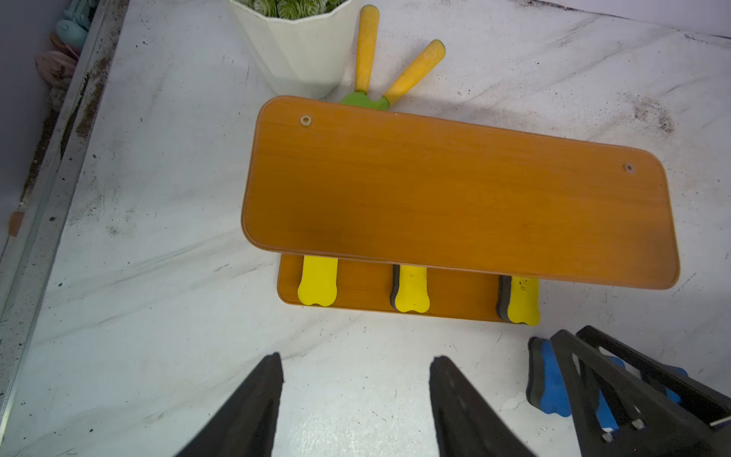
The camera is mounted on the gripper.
The spot at pixel (396, 356) lies at roughly 284 mm from the camera.
Along the camera's viewing axis, the shelf seen at (455, 189) is 171 mm out.
Measured from the camera, the table seen at (158, 237) is 281 mm away.
Relative to the camera, the spot at pixel (392, 433) sits at a depth of 268 mm.
Comparing how far the spot at pixel (620, 93) and the spot at pixel (155, 34) are from the camera, the nearer is the spot at pixel (155, 34).
